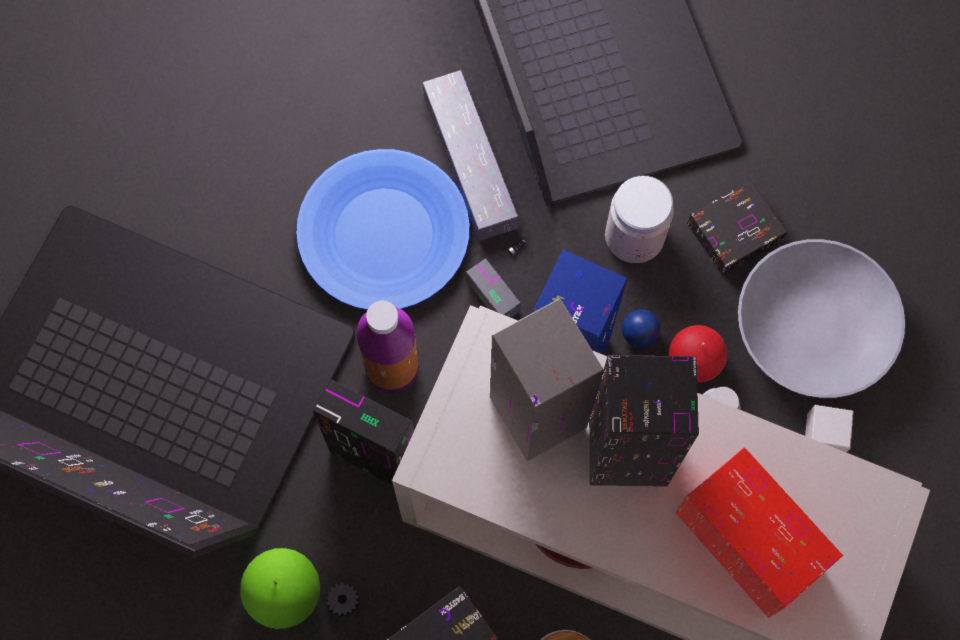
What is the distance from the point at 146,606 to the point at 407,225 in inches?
19.43

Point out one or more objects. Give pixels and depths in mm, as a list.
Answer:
- plate (383,229): 1664 mm
- box (362,431): 1414 mm

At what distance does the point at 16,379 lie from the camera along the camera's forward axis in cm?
160.1

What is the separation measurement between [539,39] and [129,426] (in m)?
0.634

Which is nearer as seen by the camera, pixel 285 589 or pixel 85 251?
pixel 285 589

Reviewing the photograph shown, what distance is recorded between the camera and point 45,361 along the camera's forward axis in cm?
160.7

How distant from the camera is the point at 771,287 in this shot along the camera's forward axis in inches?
64.40

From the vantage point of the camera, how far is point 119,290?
1.633m

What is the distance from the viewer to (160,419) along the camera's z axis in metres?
1.588

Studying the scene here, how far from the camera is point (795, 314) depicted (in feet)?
5.365

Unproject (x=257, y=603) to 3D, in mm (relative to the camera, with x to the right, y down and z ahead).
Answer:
(-219, 279, 1477)

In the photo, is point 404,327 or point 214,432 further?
point 214,432

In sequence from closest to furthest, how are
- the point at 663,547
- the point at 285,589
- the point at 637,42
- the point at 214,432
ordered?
the point at 663,547 → the point at 285,589 → the point at 214,432 → the point at 637,42

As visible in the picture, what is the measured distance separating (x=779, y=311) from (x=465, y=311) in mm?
342

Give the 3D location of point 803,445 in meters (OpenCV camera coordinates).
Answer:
(0.298, 0.116, 1.384)

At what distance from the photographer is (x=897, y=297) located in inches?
62.98

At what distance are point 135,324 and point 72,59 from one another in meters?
0.339

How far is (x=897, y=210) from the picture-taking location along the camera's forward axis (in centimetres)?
167.7
